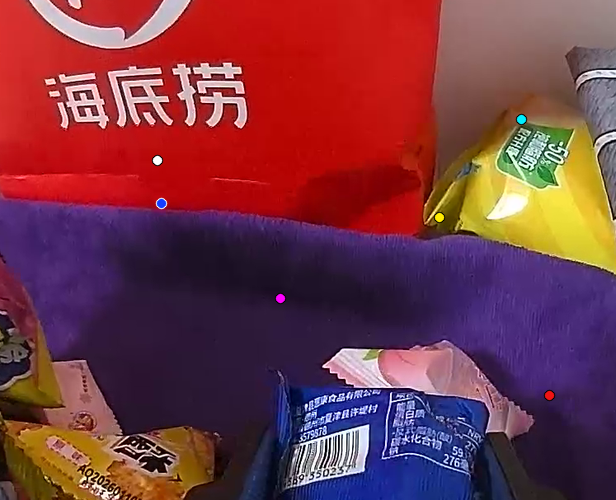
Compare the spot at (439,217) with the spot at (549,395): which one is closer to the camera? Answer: The spot at (549,395).
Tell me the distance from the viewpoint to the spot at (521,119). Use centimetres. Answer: 22.3 centimeters.
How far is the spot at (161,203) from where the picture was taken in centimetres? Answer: 22.3 centimeters.
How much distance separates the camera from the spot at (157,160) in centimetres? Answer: 20.6 centimeters.
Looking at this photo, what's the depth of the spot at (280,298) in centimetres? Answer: 21.1 centimeters.
